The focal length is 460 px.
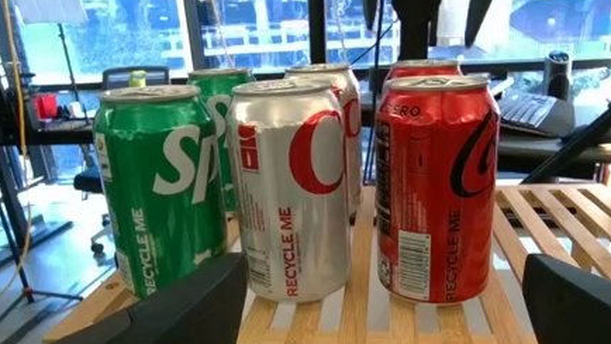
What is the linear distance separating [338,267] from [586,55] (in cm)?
340.6

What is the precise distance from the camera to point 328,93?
0.245m

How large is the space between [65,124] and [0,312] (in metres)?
0.982

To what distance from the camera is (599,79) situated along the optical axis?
3011 millimetres

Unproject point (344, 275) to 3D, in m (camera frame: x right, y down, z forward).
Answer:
(0.024, 0.063, 0.272)

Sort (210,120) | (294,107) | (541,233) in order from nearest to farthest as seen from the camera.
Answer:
(294,107)
(210,120)
(541,233)

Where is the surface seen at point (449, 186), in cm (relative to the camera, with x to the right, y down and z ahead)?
(7.2, 0.7, 22.4)

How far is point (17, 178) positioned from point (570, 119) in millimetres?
3135

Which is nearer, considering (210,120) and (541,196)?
(210,120)

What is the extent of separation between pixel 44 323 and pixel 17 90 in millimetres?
1129

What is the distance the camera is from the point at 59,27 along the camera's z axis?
138.30 inches

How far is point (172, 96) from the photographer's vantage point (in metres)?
0.246

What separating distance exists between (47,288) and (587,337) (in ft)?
9.368

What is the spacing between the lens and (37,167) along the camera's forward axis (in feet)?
11.696

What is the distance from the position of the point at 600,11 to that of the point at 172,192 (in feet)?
11.493

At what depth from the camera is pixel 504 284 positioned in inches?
10.98

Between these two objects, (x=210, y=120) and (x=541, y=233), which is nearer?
(x=210, y=120)

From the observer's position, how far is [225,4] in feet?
11.363

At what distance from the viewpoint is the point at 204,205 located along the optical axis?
26.3cm

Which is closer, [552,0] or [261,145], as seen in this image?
[261,145]

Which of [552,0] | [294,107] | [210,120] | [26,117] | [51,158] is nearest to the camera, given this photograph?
[294,107]

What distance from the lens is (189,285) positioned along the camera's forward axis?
0.283 ft

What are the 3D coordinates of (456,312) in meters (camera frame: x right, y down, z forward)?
(0.084, 0.078, 0.244)
